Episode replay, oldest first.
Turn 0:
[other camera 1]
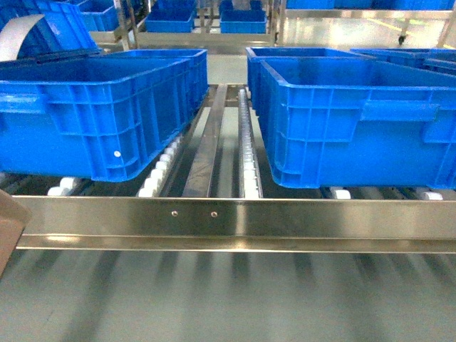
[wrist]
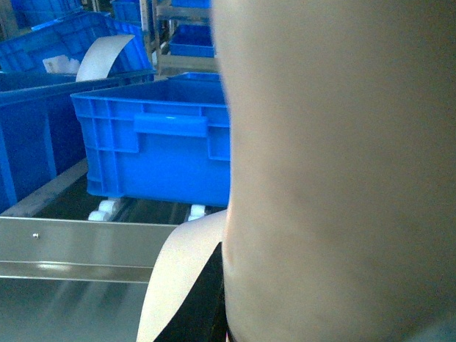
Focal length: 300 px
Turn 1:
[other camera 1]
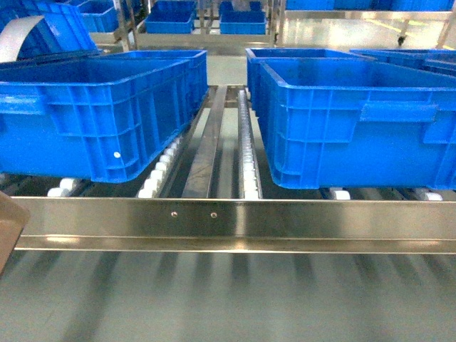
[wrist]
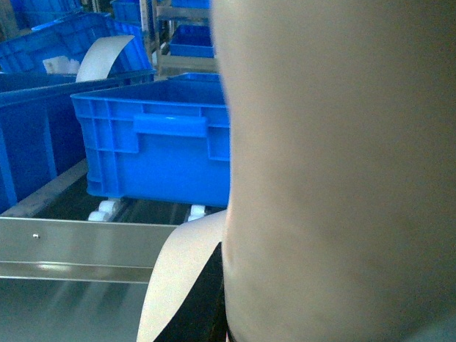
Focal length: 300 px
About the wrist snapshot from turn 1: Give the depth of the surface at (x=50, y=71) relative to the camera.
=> 78.5cm
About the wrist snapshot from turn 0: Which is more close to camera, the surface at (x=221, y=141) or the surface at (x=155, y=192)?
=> The surface at (x=221, y=141)
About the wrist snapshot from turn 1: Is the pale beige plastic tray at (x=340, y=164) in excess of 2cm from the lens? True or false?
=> True
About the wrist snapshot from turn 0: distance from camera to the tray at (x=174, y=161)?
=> 43.1cm
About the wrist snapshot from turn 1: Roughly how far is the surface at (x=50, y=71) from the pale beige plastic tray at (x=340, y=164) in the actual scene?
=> 91.6cm
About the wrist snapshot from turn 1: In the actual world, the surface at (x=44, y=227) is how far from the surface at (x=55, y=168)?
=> 13.5cm
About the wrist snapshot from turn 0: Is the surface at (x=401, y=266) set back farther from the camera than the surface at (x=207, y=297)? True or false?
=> False
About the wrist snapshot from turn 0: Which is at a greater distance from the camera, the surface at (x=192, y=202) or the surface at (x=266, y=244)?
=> The surface at (x=192, y=202)
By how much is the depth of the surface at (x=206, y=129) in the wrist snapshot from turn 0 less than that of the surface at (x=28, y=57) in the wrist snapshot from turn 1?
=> 41.7cm
